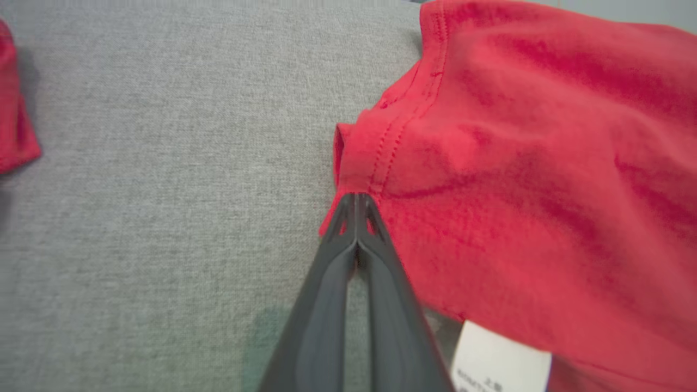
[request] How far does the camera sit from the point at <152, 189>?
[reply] ~4.1 in.
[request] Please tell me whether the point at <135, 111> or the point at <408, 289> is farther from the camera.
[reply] The point at <135, 111>.
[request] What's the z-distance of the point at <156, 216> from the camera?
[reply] ~3.9 in.
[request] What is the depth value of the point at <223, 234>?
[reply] ~4.0 in.
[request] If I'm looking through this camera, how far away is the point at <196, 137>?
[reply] ~4.7 in.
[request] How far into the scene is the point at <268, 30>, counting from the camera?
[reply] ~6.4 in.
